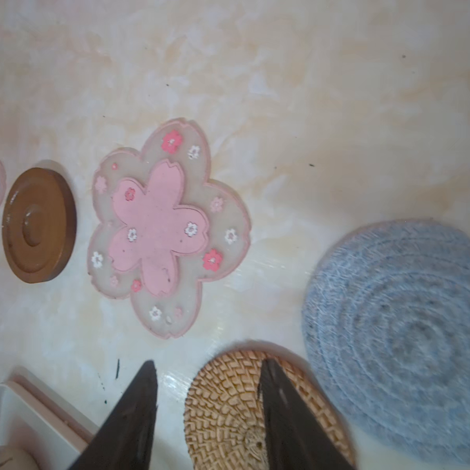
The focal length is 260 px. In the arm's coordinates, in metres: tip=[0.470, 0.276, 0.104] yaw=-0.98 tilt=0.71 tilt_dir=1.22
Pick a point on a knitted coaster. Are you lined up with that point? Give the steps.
Knitted coaster: at (438, 361)
Going straight down, the gripper lands at: (265, 318)
Offset right in the image ≈ 0.086 m
Offset up in the image ≈ -0.010 m
Image right, in the arm's axes = (cos(yaw), sin(yaw)) = (cos(-0.98), sin(-0.98)) = (0.557, -0.830)
Image up, in the arm's axes = (-sin(yaw), cos(yaw)) = (0.830, 0.557)
Move = offset right × image right + offset up × image up = 0.086 × (0.557, -0.830) + (-0.010) × (0.830, 0.557) = (0.040, -0.077) m
Goal = tip + move = (0.470, 0.276) + (0.040, -0.077) = (0.510, 0.199) m
Length of the move = √(0.040² + (-0.077)²) = 0.087 m
Lined up (within 0.02 m)? 0.087 ≥ 0.02, so no
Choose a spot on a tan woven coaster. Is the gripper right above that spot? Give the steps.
Tan woven coaster: at (223, 418)
Going straight down, the gripper lands at: (265, 318)
Offset right in the image ≈ -0.028 m
Offset up in the image ≈ -0.064 m
Image right, in the arm's axes = (cos(yaw), sin(yaw)) = (cos(-0.98), sin(-0.98)) = (0.557, -0.830)
Image up, in the arm's axes = (-sin(yaw), cos(yaw)) = (0.830, 0.557)
Move = offset right × image right + offset up × image up = -0.028 × (0.557, -0.830) + (-0.064) × (0.830, 0.557) = (-0.069, -0.012) m
Goal = tip + move = (0.470, 0.276) + (-0.069, -0.012) = (0.401, 0.264) m
Length of the move = √((-0.069)² + (-0.012)²) = 0.070 m
Lined up (within 0.02 m)? 0.070 ≥ 0.02, so no
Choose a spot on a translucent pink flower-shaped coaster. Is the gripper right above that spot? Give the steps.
Translucent pink flower-shaped coaster: at (169, 240)
Going straight down, the gripper lands at: (265, 318)
Offset right in the image ≈ -0.072 m
Offset up in the image ≈ 0.048 m
Image right, in the arm's axes = (cos(yaw), sin(yaw)) = (cos(-0.98), sin(-0.98)) = (0.557, -0.830)
Image up, in the arm's axes = (-sin(yaw), cos(yaw)) = (0.830, 0.557)
Move = offset right × image right + offset up × image up = -0.072 × (0.557, -0.830) + 0.048 × (0.830, 0.557) = (0.000, 0.086) m
Goal = tip + move = (0.470, 0.276) + (0.000, 0.086) = (0.470, 0.362) m
Length of the move = √(0.000² + 0.086²) = 0.086 m
Lined up (within 0.02 m)? 0.086 ≥ 0.02, so no
